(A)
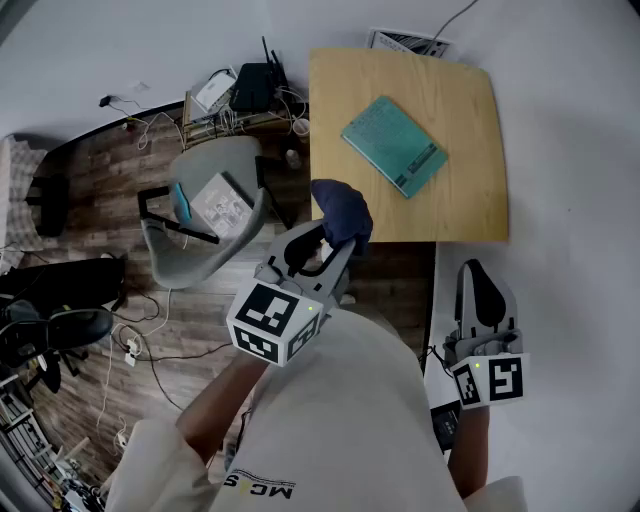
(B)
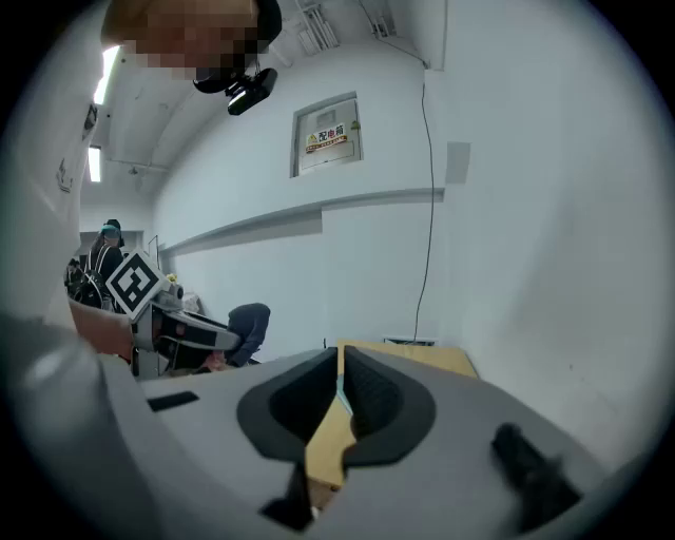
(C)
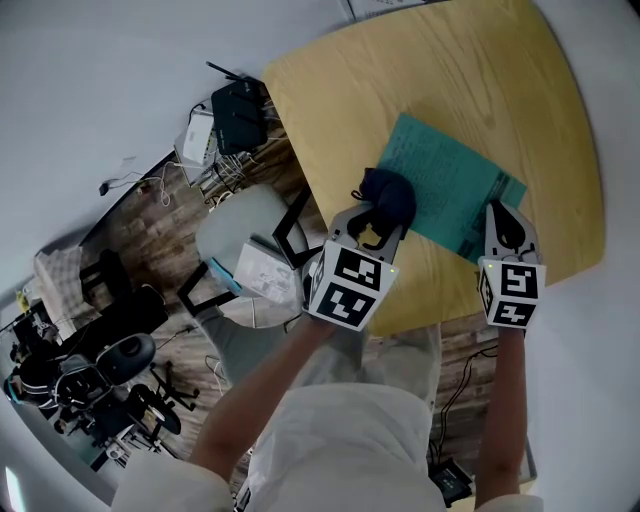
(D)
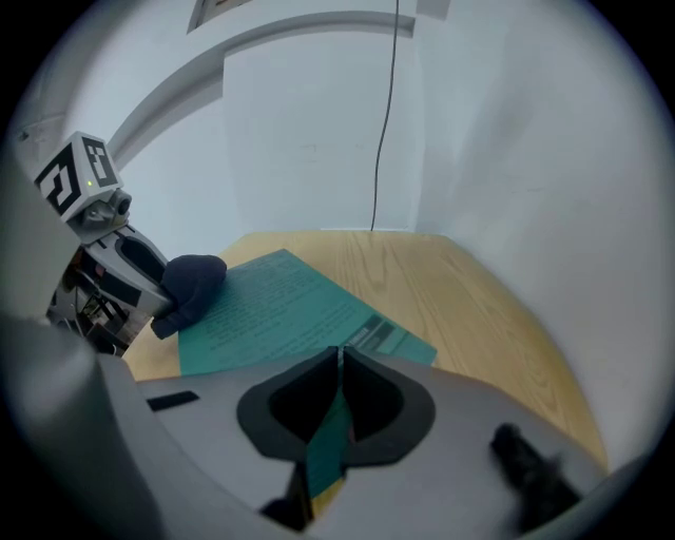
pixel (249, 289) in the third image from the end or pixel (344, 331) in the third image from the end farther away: pixel (249, 289) in the third image from the end
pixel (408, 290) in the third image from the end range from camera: 80cm
